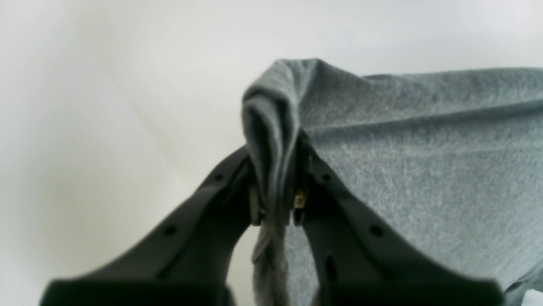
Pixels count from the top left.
From the look of it, the point at column 63, row 231 is 466 mm from the camera.
The image puts the point at column 15, row 211 at a depth of 397 mm.
In the real scene, the point at column 15, row 211 and the point at column 82, row 269 are separated by 181 mm, point to point.
The distance between the camera and the point at column 78, row 91 comes out to 511 mm.
Going straight from the point at column 78, row 91 to the point at column 98, row 235 covers 331 mm.
Along the camera's viewing axis, the point at column 97, row 175 is 536 mm out.
The point at column 98, row 235 appears at a camera distance of 531 mm.
